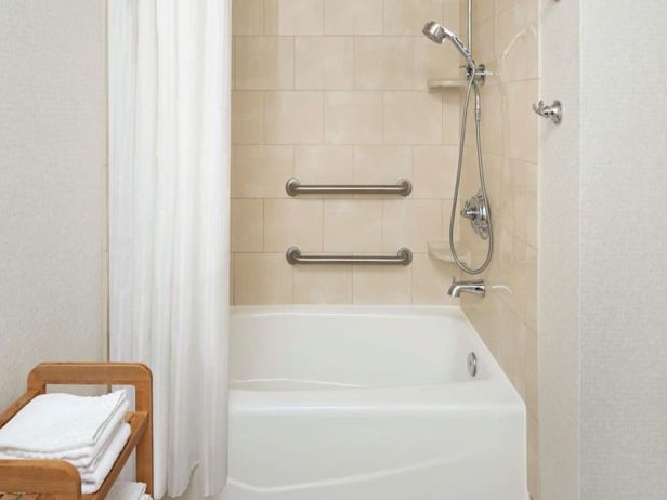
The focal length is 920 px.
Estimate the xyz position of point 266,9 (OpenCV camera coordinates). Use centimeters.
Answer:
(-25, -91, 348)

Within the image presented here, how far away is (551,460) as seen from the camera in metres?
2.19

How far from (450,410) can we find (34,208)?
1.17 metres

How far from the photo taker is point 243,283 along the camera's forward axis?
3.57m

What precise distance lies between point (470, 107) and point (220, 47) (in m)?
1.23

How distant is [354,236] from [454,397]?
48.7 inches

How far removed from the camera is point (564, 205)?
6.79 ft

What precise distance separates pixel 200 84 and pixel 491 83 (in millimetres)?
1007

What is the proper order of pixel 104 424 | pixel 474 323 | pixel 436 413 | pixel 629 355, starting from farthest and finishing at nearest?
1. pixel 474 323
2. pixel 436 413
3. pixel 629 355
4. pixel 104 424

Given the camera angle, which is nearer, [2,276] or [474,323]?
[2,276]

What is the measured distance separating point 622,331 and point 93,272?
4.10ft

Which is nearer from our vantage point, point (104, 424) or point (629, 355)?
point (104, 424)

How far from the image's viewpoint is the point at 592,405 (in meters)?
1.99

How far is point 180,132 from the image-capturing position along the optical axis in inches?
91.1

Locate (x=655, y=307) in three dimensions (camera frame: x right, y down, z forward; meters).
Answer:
(0.69, 0.12, 1.98)

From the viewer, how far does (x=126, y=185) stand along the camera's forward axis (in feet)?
7.62

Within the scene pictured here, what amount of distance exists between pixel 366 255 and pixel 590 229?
1.64 m

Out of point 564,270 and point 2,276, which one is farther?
point 564,270

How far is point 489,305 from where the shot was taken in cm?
292

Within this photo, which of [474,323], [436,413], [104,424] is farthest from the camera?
[474,323]

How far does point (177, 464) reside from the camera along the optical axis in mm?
2349

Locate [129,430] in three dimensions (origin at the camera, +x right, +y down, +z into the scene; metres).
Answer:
(-0.36, 0.32, 1.61)

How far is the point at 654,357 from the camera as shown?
6.53 ft
